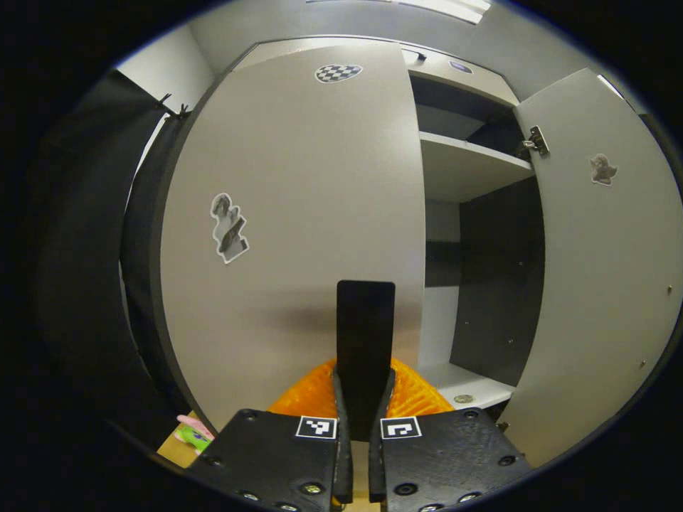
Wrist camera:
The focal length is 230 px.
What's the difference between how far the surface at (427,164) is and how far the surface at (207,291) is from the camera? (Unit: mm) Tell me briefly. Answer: 137 millimetres more distance.
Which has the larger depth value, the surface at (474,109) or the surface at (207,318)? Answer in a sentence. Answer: The surface at (474,109) is deeper.
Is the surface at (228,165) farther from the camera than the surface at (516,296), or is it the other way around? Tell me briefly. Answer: Probably the surface at (516,296).
